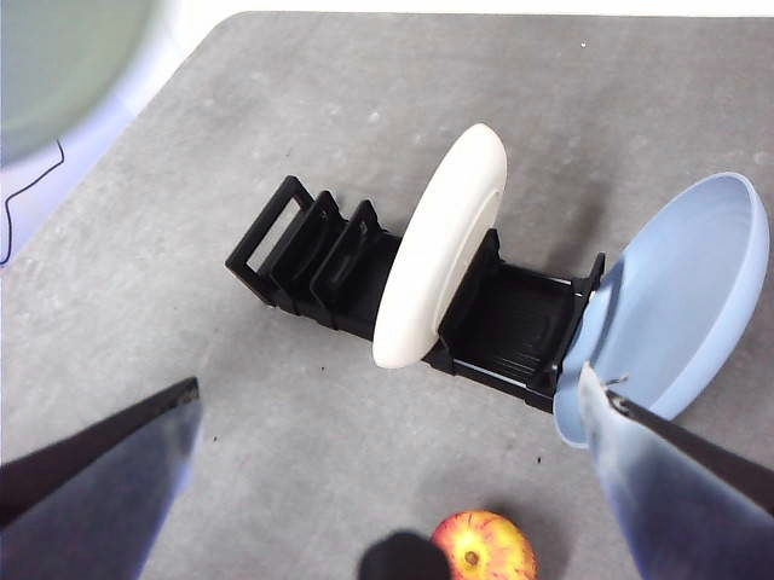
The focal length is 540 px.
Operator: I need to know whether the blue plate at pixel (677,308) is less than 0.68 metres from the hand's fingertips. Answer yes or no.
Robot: Yes.
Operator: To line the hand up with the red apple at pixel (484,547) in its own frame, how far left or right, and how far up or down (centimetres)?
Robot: 5.5 centimetres right, 20.4 centimetres down.
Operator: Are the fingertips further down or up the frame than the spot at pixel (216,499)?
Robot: Up.
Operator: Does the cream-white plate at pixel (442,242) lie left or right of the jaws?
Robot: Right.
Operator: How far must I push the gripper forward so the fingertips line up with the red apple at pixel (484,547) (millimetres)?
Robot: 146 millimetres.
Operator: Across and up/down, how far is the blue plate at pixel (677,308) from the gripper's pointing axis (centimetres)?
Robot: 18.3 centimetres right, 6.9 centimetres down.
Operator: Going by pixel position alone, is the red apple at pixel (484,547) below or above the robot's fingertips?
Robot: Below.
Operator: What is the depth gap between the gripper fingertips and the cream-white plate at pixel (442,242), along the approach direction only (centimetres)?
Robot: 20.5 centimetres.
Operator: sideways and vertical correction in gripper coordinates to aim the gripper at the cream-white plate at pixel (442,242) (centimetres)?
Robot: 2.8 centimetres right, 2.2 centimetres down.
